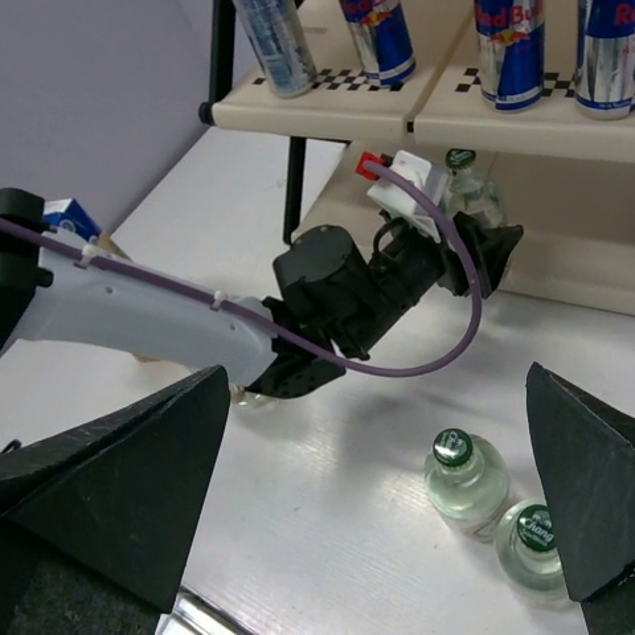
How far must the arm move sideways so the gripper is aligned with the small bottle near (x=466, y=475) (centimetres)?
5.5cm right.

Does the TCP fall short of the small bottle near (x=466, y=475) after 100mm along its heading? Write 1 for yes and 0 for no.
0

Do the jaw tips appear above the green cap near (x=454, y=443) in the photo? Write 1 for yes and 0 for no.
1.

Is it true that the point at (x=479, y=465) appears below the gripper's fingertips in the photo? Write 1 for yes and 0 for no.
1.

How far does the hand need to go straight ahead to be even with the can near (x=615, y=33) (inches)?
11.4in.

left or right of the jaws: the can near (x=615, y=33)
Right.

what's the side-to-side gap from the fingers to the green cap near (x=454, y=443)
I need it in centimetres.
4.6cm right.

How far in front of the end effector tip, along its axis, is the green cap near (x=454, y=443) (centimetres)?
7.5cm.

